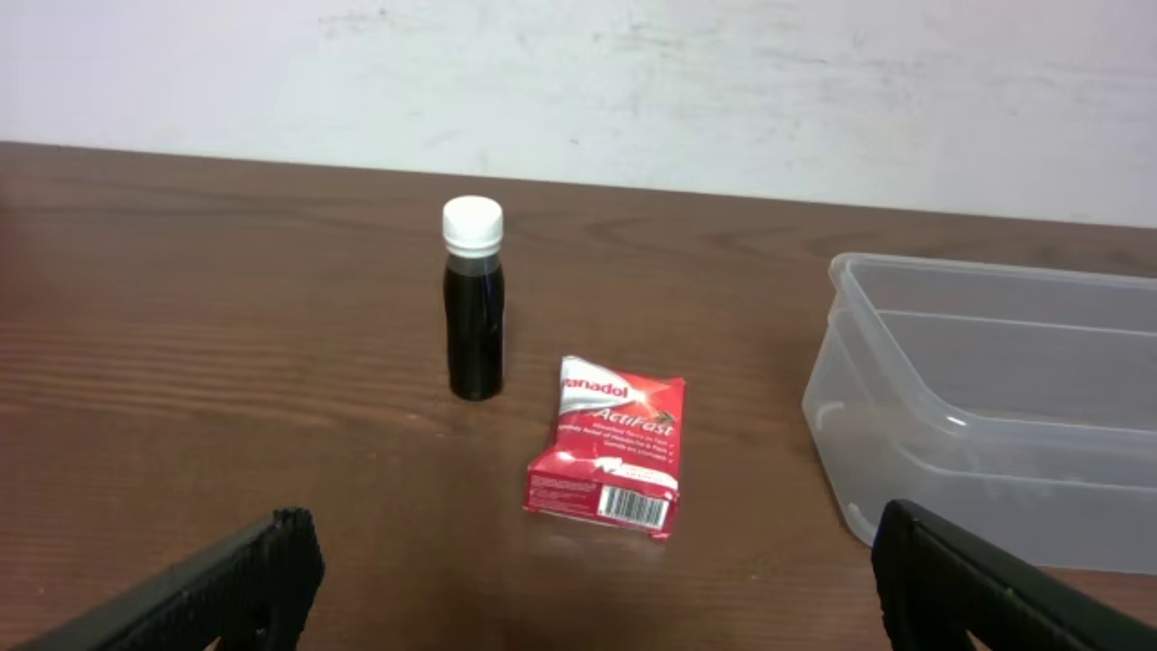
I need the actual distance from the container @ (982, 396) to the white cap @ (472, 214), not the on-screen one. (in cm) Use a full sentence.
Measured in 3D, the distance from the container @ (982, 396) to the white cap @ (472, 214) is 33.5 centimetres.

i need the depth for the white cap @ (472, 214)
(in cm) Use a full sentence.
The estimated depth of the white cap @ (472, 214) from the camera is 28.9 centimetres.

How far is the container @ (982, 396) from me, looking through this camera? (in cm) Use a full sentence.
From the viewpoint of this photo, the container @ (982, 396) is 37.1 centimetres away.

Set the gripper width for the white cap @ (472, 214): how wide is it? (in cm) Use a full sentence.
The white cap @ (472, 214) has a width of 2.8 centimetres.

